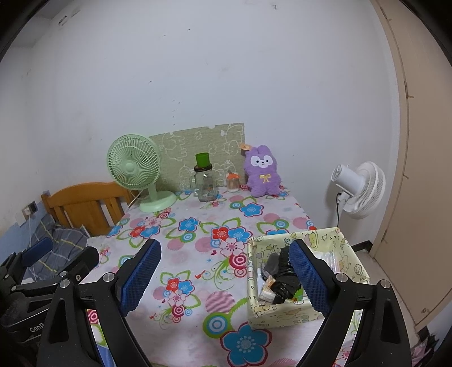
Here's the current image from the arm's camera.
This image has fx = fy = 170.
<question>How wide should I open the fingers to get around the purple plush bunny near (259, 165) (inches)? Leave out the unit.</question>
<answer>4.7</answer>
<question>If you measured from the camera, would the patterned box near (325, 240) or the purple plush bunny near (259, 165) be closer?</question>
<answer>patterned box</answer>
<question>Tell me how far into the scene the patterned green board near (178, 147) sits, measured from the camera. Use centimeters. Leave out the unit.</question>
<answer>73.7</answer>
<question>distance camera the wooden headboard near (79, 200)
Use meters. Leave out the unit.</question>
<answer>0.795</answer>
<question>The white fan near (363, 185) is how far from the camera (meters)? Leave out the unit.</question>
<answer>0.600</answer>
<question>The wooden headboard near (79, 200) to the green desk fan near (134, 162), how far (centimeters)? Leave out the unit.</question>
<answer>66.5</answer>
